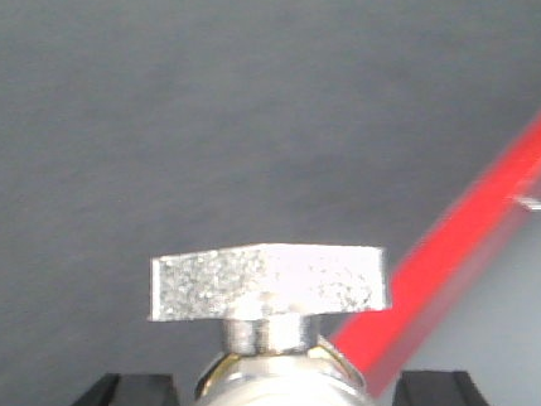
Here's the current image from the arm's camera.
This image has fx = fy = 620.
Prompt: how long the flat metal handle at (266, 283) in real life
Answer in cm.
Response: Best guess, 4.5 centimetres.

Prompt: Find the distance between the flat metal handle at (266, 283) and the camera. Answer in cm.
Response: The depth is 10.7 centimetres.

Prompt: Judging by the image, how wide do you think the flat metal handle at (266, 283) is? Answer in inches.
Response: It's about 0.5 inches across.

